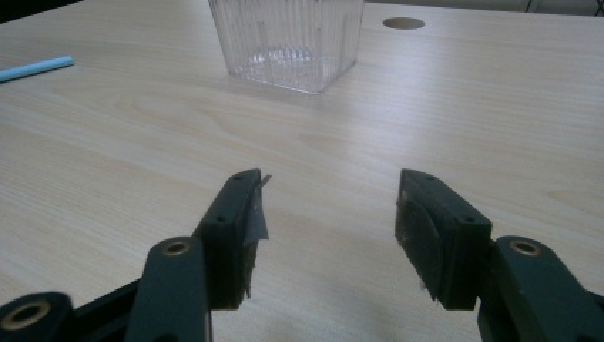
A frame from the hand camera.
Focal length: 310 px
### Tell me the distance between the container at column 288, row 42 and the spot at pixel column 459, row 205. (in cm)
19.5

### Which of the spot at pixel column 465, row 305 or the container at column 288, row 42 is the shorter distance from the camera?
spot at pixel column 465, row 305

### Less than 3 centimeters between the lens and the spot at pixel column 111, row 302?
No

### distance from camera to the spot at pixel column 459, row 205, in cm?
7.5

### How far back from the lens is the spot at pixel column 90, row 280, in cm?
14.0

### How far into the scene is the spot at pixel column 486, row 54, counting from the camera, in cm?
29.6

